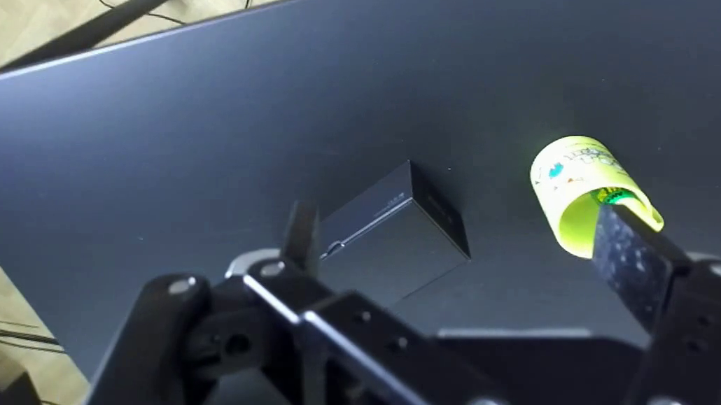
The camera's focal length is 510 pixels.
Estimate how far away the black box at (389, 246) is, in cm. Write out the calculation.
Physical size ≈ 11.9 cm
Edge pixels: (355, 198), (419, 288)
Size in pixels = √((419 − 355)² + (288 − 198)²) = 110 px
Depth = focal length × physical size / size in pixels = 510 × 11.9 / 110 = 55.2 cm
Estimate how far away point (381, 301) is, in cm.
56.4
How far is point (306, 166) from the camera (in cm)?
57.2
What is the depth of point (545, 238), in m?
0.611
